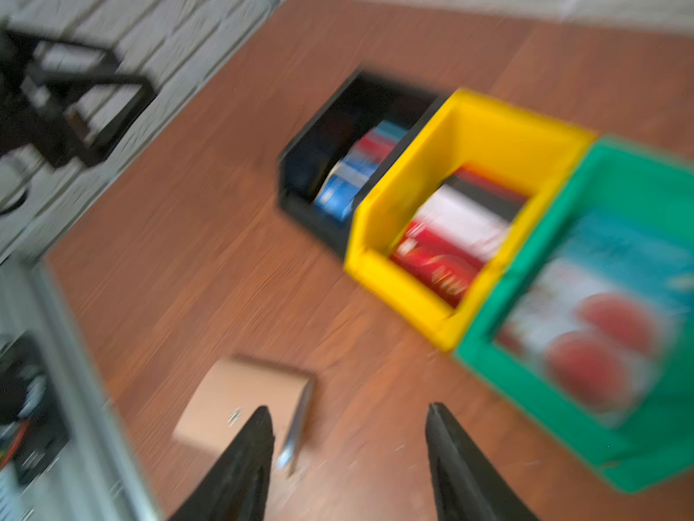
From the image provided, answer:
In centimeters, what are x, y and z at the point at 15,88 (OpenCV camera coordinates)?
(-23.8, -11.6, 20.9)

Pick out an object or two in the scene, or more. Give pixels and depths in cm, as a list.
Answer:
- card holder (243, 401): 28.4 cm

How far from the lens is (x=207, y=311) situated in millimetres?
368

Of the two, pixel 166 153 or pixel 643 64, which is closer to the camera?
pixel 643 64

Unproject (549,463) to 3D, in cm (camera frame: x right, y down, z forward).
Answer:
(14.7, 13.7, 21.4)

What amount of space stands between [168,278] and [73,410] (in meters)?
0.184

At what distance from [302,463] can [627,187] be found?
0.340 meters

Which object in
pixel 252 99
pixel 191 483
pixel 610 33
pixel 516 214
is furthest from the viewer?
pixel 252 99

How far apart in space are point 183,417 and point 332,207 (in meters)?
0.255

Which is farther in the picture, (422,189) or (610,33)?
(610,33)

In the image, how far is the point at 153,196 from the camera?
0.499 metres

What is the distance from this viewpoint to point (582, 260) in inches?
9.20

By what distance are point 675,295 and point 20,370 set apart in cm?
74.9

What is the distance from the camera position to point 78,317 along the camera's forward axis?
0.442 meters

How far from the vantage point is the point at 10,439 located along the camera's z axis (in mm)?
380

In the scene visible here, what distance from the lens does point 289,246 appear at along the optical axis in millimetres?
365

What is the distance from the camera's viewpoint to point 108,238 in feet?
1.620

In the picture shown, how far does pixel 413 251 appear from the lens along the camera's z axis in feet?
0.950
